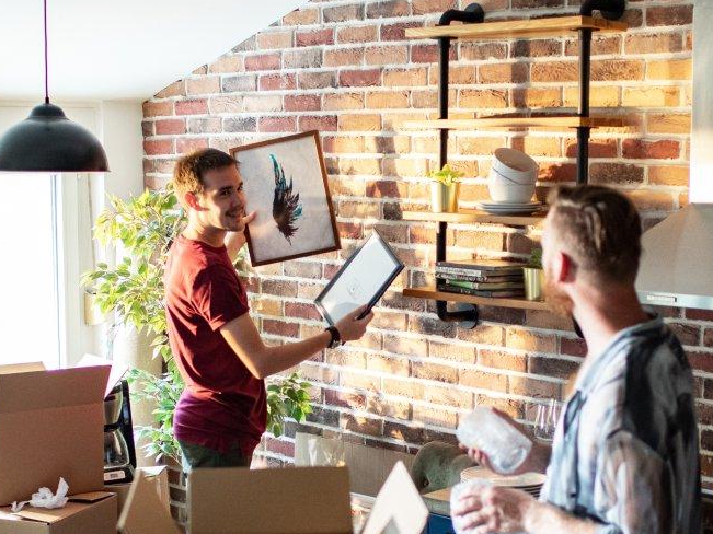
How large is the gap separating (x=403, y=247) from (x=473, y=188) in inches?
13.8

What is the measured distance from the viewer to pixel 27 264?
526cm

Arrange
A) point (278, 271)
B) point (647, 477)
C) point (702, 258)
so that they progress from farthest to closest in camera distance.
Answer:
1. point (278, 271)
2. point (702, 258)
3. point (647, 477)

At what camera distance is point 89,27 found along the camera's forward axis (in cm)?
445

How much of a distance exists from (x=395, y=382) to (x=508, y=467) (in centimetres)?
218

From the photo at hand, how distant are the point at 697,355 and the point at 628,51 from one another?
0.88 m

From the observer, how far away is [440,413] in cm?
432

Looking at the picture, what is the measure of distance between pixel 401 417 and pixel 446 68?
118 cm

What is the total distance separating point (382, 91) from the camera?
4430mm

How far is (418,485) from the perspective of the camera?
13.0 ft

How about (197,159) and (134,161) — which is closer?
(197,159)

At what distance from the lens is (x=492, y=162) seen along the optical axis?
3987mm

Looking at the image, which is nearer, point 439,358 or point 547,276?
point 547,276

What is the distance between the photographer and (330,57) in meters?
4.59

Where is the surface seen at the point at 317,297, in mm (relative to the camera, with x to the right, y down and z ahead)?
(-130, 100, 4355)

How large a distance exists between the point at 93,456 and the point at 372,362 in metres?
0.99

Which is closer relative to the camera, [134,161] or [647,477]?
[647,477]

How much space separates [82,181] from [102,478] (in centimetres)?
142

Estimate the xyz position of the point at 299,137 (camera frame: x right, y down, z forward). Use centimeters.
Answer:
(-19, -44, 451)

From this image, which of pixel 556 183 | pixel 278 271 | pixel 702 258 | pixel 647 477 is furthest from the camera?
pixel 278 271

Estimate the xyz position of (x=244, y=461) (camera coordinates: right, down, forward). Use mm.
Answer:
(-333, 580, 3902)

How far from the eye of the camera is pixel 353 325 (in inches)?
156

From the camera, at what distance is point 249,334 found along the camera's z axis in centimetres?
371
